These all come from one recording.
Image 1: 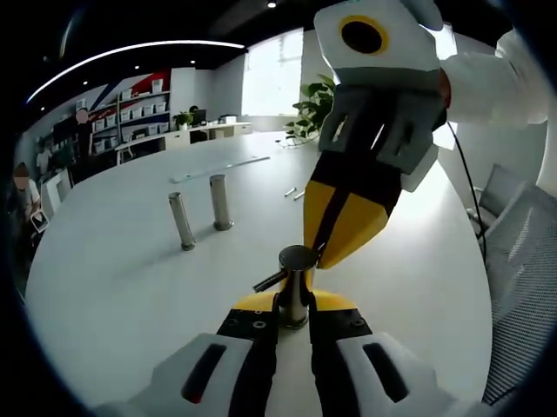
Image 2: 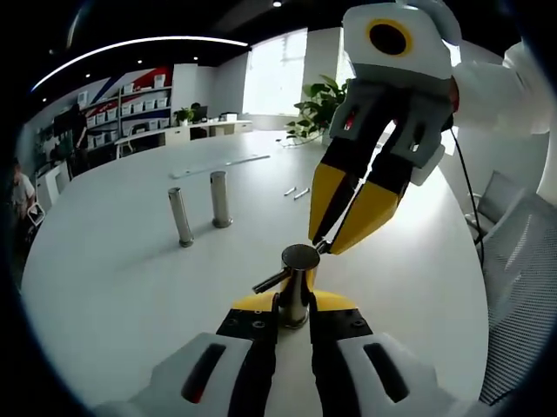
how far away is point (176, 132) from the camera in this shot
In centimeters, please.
219.8 cm
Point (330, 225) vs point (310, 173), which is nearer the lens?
point (330, 225)
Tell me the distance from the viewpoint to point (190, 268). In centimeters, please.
15.1 cm
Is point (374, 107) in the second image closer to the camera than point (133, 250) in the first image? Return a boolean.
true
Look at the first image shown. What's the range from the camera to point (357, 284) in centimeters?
15.3 cm
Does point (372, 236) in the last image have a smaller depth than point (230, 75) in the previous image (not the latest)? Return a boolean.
true
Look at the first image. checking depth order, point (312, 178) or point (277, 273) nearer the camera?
point (277, 273)
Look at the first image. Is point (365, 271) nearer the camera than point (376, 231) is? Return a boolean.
false
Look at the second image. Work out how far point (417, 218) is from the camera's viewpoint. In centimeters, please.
28.1 cm
